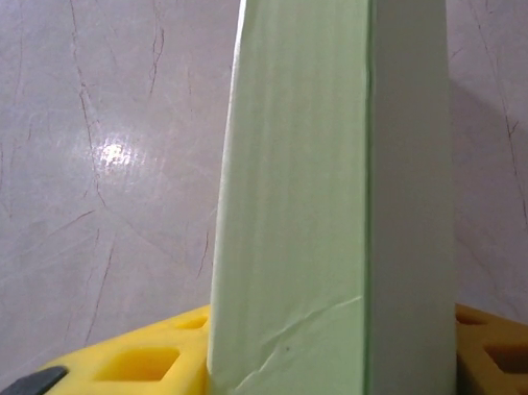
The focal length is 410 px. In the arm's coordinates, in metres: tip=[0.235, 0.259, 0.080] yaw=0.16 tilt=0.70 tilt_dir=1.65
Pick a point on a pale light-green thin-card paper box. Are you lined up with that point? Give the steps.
Pale light-green thin-card paper box: pixel (309, 149)
Where the gripper would land if it went straight down: (331, 325)
Error right in the image: about -0.005 m
Error up in the image: about 0.031 m
Image right, in the arm's axes = (cos(yaw), sin(yaw)) = (cos(0.16), sin(0.16)) = (0.987, 0.159)
Image up, in the arm's axes = (-sin(yaw), cos(yaw)) = (-0.159, 0.987)
Move = error right * image right + error up * image up = -0.005 * (0.987, 0.159) + 0.031 * (-0.159, 0.987) = (-0.010, 0.030) m
Goal = tip + move = (0.235, 0.259) + (-0.010, 0.030) = (0.225, 0.289) m
Distance to move = sqrt((-0.010)^2 + 0.030^2) = 0.032 m
Lined up (within 0.02 m)? 0.032 >= 0.02, so no
